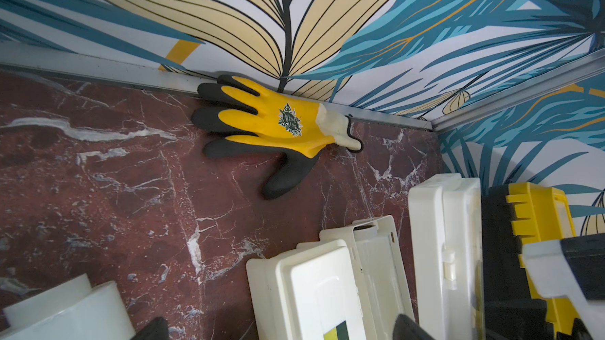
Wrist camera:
[request] How far left/right must the TCP travel to sit in line with the yellow-black glove?
[reply] 1.4 cm left.
[request] Fingertips: closer than 6.5 cm to the label at [336, 338]?
[reply] No.
[request] If the gripper moves 16 cm in the direction it points, is it still short of the yellow-black glove, or not?
[reply] Yes.
